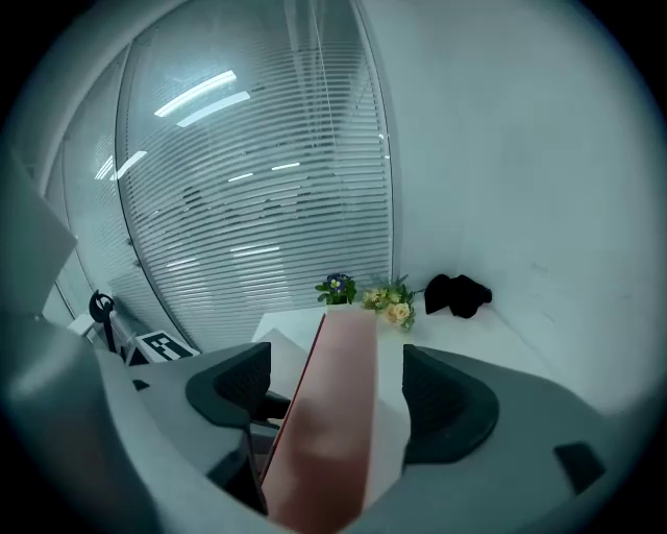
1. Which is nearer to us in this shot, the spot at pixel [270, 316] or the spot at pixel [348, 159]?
spot at pixel [348, 159]
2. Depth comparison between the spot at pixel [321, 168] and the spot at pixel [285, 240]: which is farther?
spot at pixel [285, 240]
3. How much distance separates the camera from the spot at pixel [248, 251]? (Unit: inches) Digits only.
19.5
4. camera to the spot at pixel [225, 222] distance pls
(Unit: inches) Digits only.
17.7
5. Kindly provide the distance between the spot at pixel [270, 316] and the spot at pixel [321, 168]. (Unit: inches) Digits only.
21.0
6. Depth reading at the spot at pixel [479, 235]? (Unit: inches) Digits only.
16.1
